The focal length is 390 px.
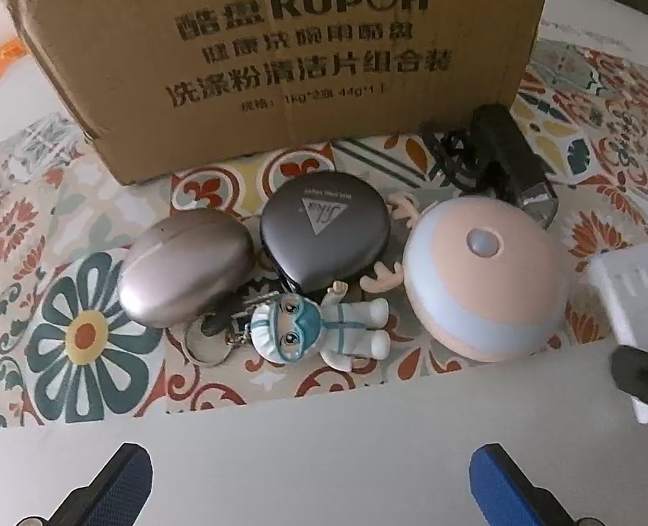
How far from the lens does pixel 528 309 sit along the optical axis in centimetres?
12.5

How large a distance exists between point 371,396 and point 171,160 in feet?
0.524

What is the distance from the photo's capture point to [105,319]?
16.8cm

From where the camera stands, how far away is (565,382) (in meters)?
0.139

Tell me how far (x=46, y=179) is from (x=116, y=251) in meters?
0.122

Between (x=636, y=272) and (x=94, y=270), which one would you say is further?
(x=94, y=270)

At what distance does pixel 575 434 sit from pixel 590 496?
0.029 m

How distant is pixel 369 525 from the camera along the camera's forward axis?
0.118 metres

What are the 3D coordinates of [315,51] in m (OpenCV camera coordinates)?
(-0.003, -0.096, 0.156)

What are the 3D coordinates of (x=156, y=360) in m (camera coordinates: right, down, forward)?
(-0.074, 0.041, 0.156)

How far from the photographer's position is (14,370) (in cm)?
15.8

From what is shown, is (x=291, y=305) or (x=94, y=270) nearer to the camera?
(x=291, y=305)

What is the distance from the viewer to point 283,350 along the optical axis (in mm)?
133

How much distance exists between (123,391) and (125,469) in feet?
0.262

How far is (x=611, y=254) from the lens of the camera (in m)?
0.140

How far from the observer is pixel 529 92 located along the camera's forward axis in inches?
9.48

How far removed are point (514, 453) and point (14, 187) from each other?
1.229 feet

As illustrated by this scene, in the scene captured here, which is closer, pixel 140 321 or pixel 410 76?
pixel 140 321

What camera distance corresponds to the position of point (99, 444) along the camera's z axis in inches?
5.41

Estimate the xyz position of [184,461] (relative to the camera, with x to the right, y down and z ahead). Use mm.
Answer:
(-57, 78, 133)

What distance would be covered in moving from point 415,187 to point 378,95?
51 mm
